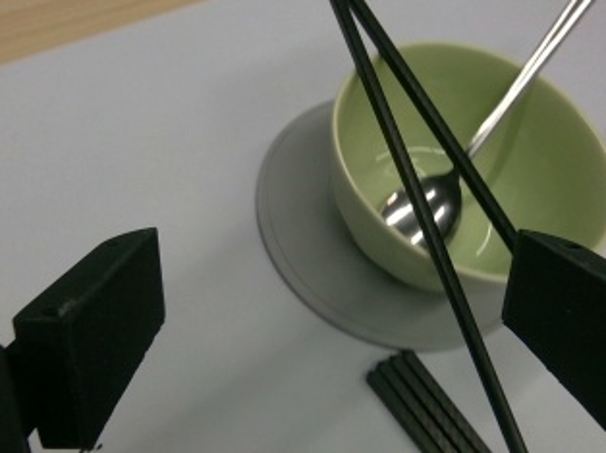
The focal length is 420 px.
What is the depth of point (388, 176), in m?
0.23
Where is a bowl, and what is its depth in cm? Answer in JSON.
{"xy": [543, 164], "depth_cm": 20.5}
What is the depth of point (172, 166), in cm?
22.9
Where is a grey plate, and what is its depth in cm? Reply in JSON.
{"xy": [388, 313], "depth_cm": 20.1}
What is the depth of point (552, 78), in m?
0.31
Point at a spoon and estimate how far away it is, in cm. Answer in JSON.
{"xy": [440, 186], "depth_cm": 20.1}
